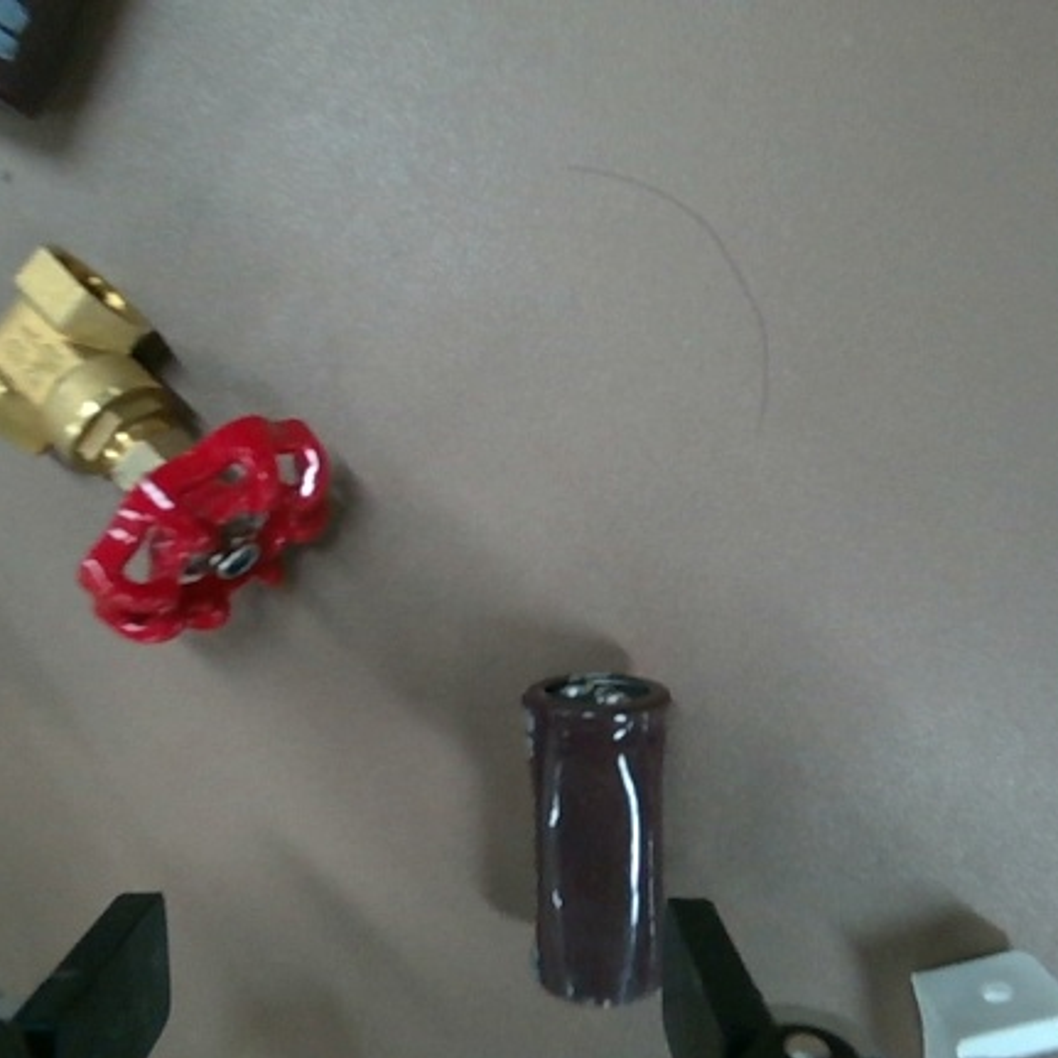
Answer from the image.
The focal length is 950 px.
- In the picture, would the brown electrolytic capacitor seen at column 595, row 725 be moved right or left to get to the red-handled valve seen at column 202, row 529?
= left
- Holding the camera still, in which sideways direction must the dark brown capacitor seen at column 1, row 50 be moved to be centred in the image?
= right
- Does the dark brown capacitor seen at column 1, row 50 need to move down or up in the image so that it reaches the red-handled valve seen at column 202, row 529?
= down
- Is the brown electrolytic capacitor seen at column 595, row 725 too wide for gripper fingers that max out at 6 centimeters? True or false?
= false
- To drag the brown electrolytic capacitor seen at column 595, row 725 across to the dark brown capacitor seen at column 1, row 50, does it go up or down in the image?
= up
